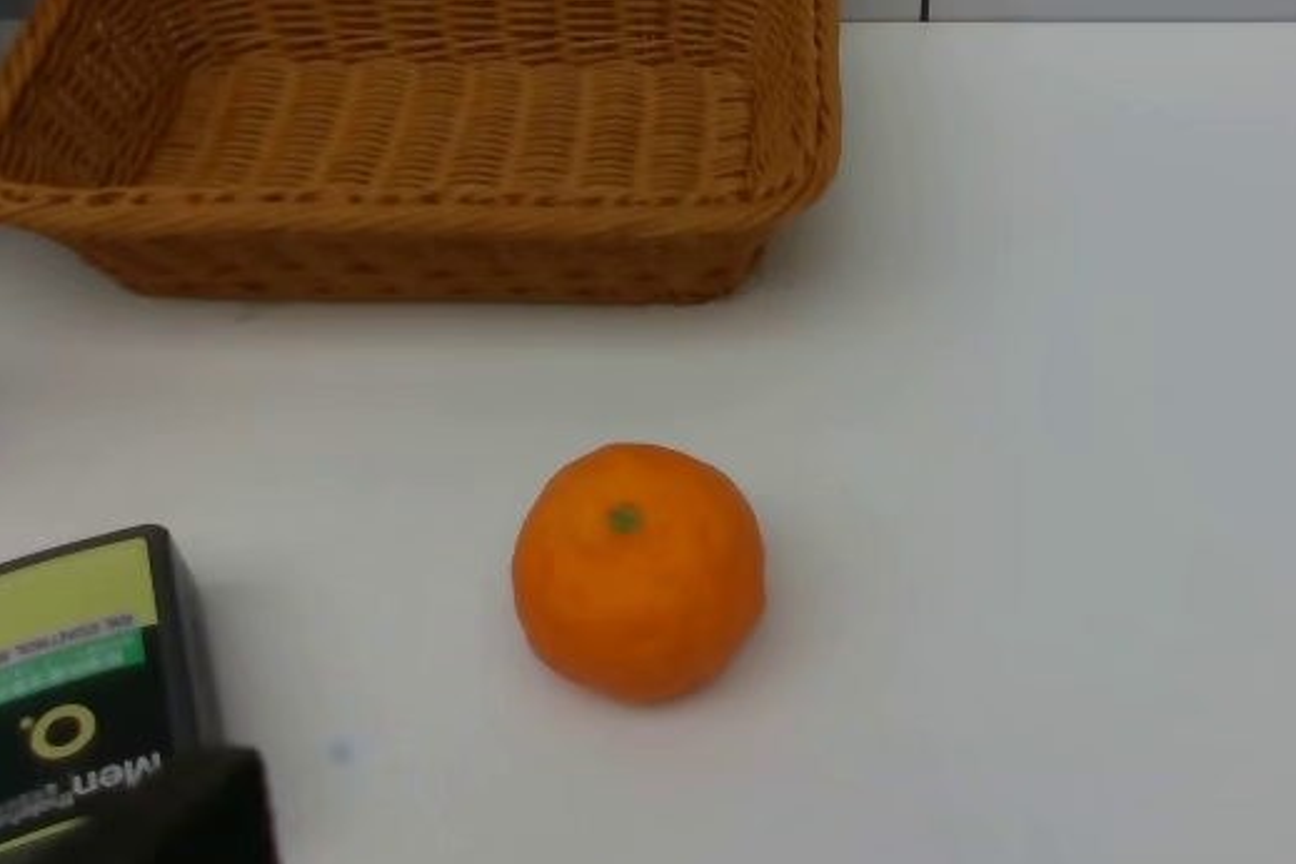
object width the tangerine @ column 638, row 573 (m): 0.071
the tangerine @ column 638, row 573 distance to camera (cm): 40.2
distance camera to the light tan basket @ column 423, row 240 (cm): 50.9
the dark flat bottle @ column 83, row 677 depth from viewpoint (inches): 15.9
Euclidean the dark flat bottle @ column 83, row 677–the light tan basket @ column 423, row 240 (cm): 17.9
